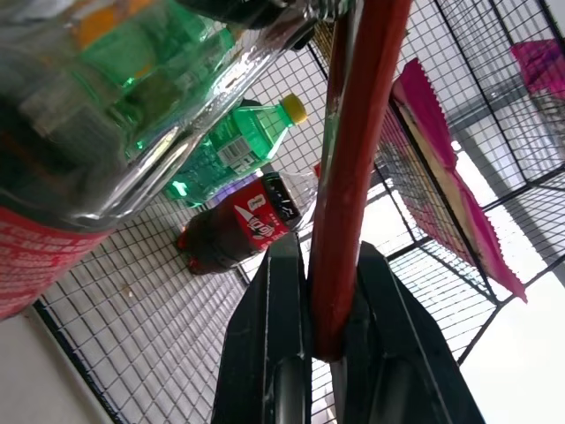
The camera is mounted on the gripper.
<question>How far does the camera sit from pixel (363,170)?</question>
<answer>59 millimeters</answer>
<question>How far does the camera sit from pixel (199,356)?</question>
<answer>255 millimeters</answer>
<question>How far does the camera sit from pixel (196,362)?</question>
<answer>248 millimeters</answer>
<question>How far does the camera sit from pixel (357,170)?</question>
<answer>59 millimeters</answer>
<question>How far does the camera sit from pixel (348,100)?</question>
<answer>58 millimeters</answer>
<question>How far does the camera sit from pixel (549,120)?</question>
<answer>349 millimeters</answer>
